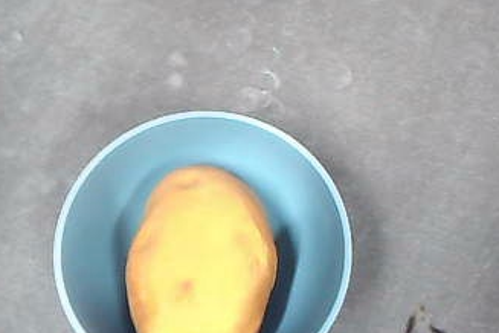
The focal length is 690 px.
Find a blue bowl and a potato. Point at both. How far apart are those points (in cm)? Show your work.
Blue bowl: pixel (87, 281), depth ≈ 29.5 cm
Potato: pixel (202, 268), depth ≈ 27.3 cm
Gap across the image ≈ 4.9 cm
Depth gap = 29.5 - 27.3 = 2.2 cm
Total distance = √(gap across the image² + depth gap²) = √(4.9² + 2.2²) = 5.4 cm
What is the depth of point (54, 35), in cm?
38.4
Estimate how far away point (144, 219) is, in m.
0.298
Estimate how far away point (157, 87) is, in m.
0.369
